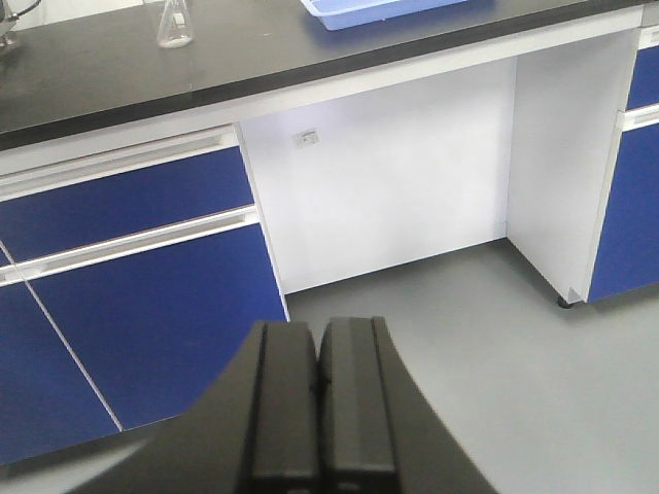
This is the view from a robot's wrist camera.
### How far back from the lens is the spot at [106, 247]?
815 mm

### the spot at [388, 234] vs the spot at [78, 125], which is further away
the spot at [388, 234]

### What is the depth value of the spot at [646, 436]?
957 mm

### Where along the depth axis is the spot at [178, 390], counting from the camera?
1009 mm

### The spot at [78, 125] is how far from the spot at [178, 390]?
566 mm

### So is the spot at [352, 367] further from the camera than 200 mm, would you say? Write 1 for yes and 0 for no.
0

